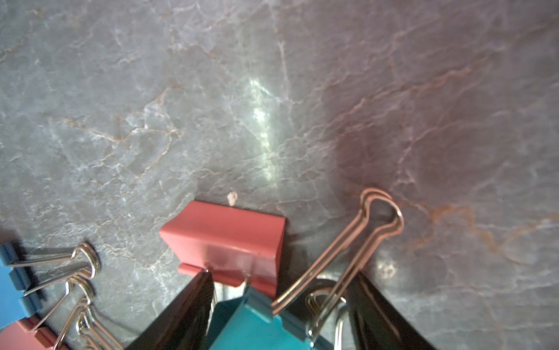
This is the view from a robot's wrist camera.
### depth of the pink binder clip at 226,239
8.2 centimetres

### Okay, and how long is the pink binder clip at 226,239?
5.3 centimetres

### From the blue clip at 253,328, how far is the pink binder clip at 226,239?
3.6 centimetres

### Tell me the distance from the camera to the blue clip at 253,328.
8.0 centimetres

